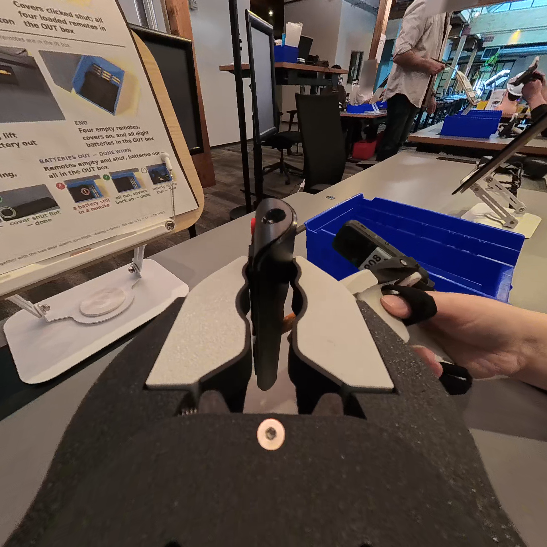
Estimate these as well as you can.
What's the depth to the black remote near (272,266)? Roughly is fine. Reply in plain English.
It's 110 millimetres away.
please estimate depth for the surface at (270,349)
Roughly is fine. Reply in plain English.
Around 144 millimetres.
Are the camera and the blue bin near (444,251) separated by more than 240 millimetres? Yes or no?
Yes.
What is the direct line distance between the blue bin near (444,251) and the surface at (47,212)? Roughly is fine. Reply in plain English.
About 591 millimetres, straight-line.
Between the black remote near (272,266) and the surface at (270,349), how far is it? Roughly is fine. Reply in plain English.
roughly 62 millimetres
